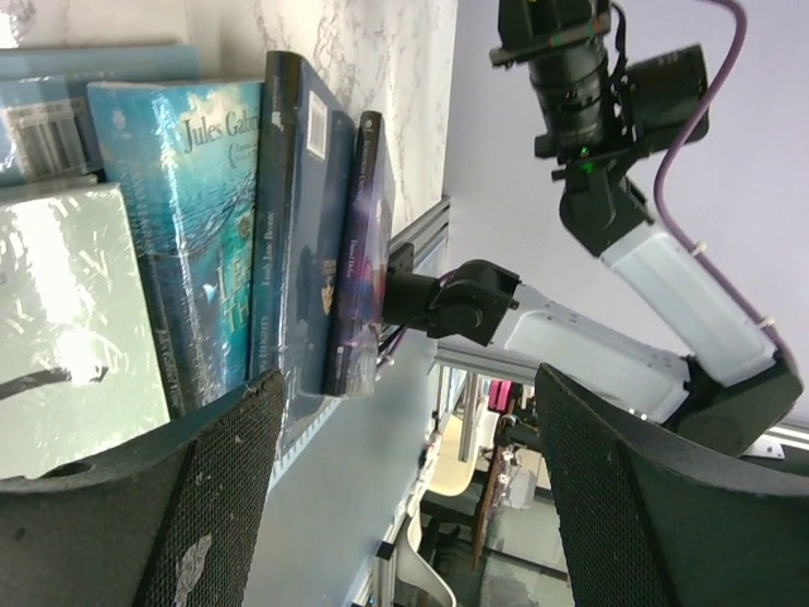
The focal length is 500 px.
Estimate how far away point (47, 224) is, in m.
0.160
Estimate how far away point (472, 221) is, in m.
0.832
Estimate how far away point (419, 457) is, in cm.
96.7
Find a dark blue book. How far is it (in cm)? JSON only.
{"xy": [349, 376], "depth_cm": 35.0}
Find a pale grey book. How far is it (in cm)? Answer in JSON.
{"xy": [80, 372], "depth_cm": 18.1}
